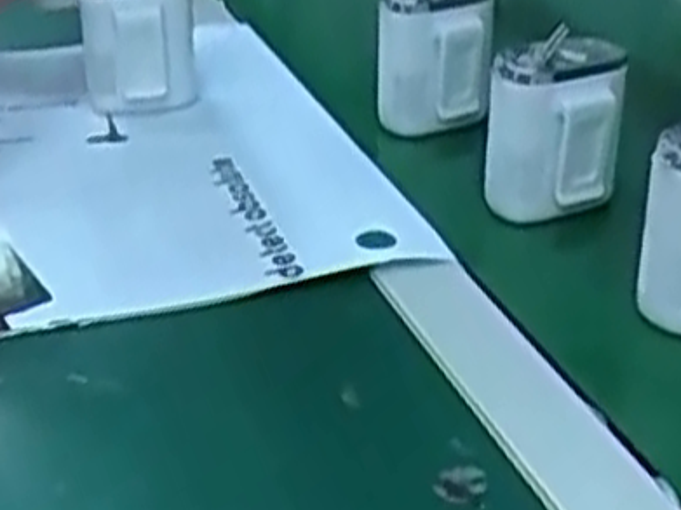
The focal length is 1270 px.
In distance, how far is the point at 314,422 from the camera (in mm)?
481

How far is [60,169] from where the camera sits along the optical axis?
73.0 centimetres

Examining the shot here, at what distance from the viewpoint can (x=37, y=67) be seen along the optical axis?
77.2cm

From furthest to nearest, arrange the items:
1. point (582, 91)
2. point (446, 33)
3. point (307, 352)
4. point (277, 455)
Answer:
point (446, 33) > point (582, 91) > point (307, 352) > point (277, 455)

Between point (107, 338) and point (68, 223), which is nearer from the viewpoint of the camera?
point (107, 338)

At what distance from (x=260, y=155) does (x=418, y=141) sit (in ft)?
0.346

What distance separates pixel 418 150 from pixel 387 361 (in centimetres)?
25.3

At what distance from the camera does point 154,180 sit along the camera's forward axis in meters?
0.793

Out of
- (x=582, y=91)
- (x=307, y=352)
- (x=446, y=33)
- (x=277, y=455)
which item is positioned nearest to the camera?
(x=277, y=455)

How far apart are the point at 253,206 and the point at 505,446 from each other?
0.226 meters

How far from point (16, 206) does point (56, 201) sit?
3.1 centimetres

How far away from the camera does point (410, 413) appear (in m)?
0.490

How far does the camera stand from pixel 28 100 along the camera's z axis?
2.528 ft

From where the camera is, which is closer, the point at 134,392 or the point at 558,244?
the point at 134,392

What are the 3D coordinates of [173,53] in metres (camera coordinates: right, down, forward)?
(-0.100, -0.122, 0.760)

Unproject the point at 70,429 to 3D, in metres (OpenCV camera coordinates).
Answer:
(-0.103, 0.067, 0.481)

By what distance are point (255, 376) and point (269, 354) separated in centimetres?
1.5

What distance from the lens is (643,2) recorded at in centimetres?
119.9

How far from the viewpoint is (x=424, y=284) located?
591 millimetres

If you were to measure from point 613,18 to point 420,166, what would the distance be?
21.04 inches

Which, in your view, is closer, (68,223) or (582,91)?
(582,91)

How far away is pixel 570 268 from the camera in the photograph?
65.9 cm

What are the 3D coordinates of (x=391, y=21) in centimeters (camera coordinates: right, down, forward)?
(2.8, -12.9, 70.9)
